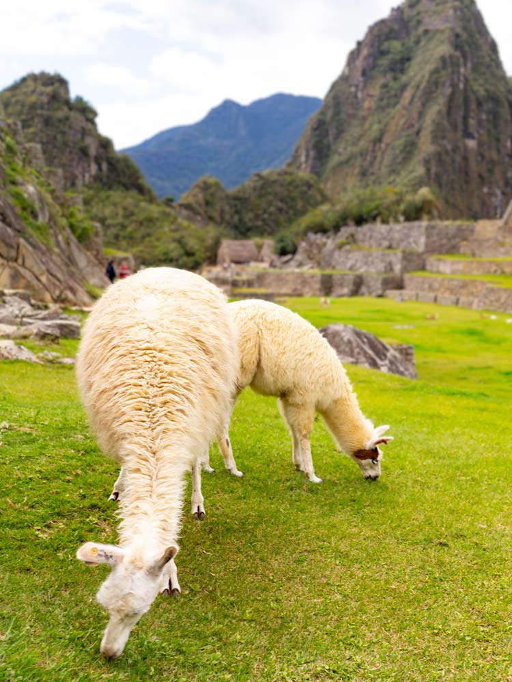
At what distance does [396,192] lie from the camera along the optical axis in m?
75.2

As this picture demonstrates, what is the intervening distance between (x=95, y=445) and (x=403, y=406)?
21.6 ft

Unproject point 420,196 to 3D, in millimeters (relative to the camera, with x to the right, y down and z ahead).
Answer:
(20230, -17875, 67125)

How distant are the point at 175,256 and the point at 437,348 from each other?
49.0 meters

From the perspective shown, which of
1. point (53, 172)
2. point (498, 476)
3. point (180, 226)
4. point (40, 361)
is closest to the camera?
point (498, 476)

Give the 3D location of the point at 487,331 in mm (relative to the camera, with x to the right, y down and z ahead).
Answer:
(9446, -403, 22203)

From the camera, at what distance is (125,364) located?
4027 mm

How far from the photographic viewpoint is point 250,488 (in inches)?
233

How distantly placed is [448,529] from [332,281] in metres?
45.4

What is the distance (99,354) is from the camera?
4320 mm

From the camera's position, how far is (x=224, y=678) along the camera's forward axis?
3.24 metres

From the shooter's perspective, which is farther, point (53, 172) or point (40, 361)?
point (53, 172)

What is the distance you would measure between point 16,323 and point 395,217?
58.9m

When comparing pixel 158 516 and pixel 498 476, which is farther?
pixel 498 476

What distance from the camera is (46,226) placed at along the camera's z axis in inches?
785

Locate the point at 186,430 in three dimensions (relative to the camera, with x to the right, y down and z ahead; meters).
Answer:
(-0.49, 0.62, 3.78)

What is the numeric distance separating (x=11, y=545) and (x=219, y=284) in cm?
4233

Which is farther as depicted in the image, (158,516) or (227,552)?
(227,552)

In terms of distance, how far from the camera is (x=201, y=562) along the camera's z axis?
4.45m

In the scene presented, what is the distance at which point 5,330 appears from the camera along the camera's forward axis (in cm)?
1177

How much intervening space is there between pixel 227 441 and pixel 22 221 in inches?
577

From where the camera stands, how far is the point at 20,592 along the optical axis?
3619 mm

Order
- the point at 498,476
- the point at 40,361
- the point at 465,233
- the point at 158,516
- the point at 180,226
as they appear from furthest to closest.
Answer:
the point at 180,226, the point at 465,233, the point at 40,361, the point at 498,476, the point at 158,516
